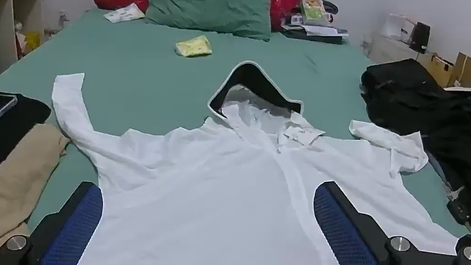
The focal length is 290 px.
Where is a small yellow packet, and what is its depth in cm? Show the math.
Location: (192, 48)
Opposite edges: (176, 53), (209, 44)
Apparent size = √((209 − 176)² + (53 − 44)²) = 34 px
True size ≈ 11.7 cm
Distance = focal length × true size ÷ apparent size = 290 × 11.7 ÷ 34 = 99.8 cm
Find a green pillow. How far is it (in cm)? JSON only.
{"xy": [192, 0], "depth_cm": 127.7}
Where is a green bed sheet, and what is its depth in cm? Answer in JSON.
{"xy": [138, 86], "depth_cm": 71.1}
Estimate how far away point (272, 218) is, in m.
0.377
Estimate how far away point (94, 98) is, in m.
0.634
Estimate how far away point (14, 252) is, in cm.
6.0
